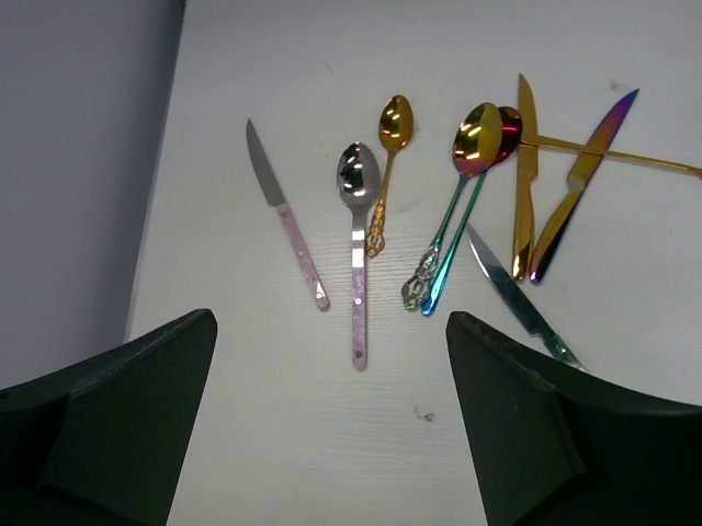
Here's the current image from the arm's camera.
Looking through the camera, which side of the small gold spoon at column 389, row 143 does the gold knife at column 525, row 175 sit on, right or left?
Right

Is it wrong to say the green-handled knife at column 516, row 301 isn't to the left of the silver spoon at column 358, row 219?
No

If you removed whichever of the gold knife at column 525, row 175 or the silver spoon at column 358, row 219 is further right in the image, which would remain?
The silver spoon

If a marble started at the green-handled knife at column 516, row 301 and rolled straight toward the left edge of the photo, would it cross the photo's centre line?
Yes

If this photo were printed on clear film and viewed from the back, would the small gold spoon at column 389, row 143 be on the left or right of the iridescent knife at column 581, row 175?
Right

